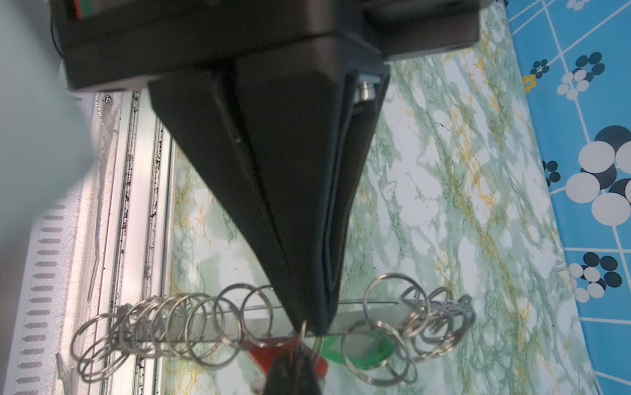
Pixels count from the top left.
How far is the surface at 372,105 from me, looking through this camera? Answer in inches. Roughly 4.2 in.
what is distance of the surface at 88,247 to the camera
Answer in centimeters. Around 34.6 cm.
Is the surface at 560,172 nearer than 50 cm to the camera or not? Nope.
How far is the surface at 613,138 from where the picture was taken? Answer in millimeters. Roughly 660 mm from the viewpoint.
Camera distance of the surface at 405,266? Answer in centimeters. It's about 52.1 cm away.
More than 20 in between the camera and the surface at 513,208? Yep.
